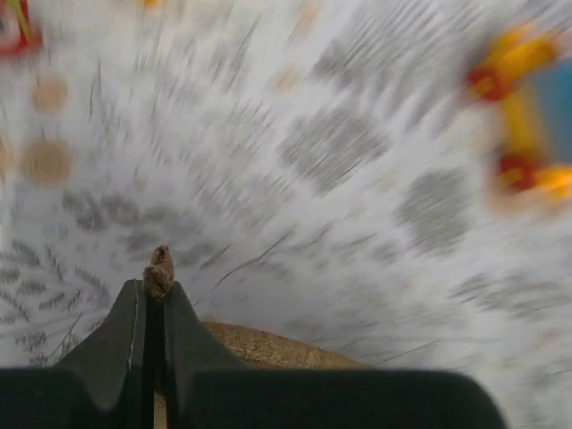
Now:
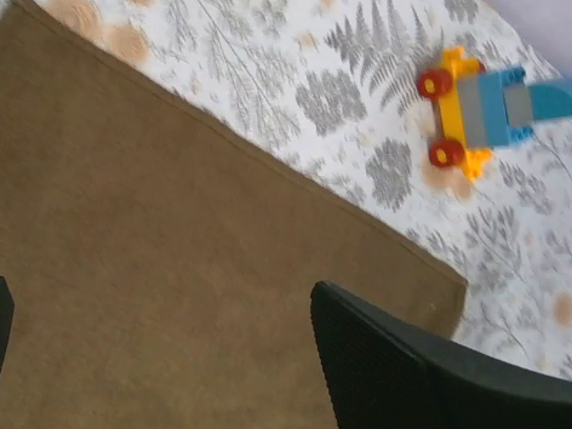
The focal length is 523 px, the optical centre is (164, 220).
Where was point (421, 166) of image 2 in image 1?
[484, 190]
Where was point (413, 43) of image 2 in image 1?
[449, 34]
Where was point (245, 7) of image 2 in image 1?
[190, 68]
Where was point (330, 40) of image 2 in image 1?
[319, 70]
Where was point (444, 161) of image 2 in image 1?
[520, 182]
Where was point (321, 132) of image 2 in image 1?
[324, 188]
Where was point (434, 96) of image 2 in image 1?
[494, 97]
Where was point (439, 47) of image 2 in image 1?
[490, 29]
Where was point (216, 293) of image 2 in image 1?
hidden
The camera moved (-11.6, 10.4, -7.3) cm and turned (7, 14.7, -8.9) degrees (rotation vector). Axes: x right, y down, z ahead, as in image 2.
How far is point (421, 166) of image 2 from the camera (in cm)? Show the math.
In image 1: (484, 190)
Lens distortion: small
Corrected for the turn = (484, 190) rotated by (-7, -14.7, 8.9) degrees = (319, 289)
Shift in y = 289 - 166 = 123 px
Pixels from centre = 289 - 220 = 69 px
Depth = (focal length * move down - pixels from centre * move ahead) / shift = (523 * 10.4 - 69 * (-7.3)) / 123 = (5439.2 - (-503.7)) / 123 = 5942.9 / 123 = 48.3 cm
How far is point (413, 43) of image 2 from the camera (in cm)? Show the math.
In image 1: (449, 34)
Lens distortion: small
Corrected for the turn = (449, 34) rotated by (-7, -14.7, 8.9) degrees = (305, 148)
Shift in x = 305 - 413 = -108 px
Pixels from centre = 305 - 164 = 141 px
Depth = (focal length * move right - pixels from centre * move ahead) / shift = (523 * (-11.6) - 141 * (-7.3)) / (-108) = (-6066.8 - (-1029.3)) / (-108) = -5037.5 / (-108) = 46.6 cm
